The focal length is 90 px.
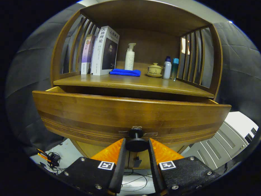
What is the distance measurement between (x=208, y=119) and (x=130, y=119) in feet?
0.614

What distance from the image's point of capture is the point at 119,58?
20.34 inches

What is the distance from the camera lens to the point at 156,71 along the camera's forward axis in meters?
0.420

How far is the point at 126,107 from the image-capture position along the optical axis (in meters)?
0.146

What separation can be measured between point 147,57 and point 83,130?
0.546 metres

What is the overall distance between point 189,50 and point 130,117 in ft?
1.641

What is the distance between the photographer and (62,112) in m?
0.155

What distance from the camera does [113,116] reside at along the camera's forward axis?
152mm

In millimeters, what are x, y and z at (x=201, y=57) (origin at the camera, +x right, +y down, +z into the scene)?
(310, -215, 279)

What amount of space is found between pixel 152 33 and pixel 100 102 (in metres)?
0.600

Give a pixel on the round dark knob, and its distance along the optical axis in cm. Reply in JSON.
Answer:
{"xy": [136, 143], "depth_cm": 11.8}

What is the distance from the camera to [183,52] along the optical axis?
1.363 ft

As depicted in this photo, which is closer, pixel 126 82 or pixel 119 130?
pixel 119 130

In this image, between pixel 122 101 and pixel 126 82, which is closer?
pixel 122 101

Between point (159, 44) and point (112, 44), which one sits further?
point (159, 44)

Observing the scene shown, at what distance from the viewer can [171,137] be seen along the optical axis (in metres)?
0.164

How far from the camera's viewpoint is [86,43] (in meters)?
0.318

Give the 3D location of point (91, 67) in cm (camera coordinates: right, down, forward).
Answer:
(-17.7, -15.9, 37.1)
